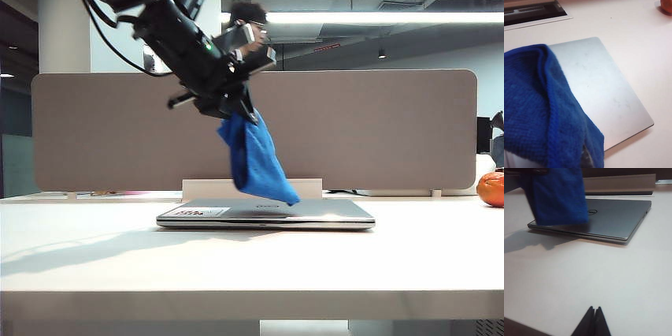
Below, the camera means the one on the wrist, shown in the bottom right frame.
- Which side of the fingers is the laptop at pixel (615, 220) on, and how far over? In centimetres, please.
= 1.6 right
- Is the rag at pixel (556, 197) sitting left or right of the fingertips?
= left
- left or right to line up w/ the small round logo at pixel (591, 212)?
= left
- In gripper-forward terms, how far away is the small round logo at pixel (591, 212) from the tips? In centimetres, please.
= 42.5
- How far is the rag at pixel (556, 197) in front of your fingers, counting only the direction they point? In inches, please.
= 11.5
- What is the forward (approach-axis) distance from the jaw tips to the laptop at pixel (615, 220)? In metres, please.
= 0.346
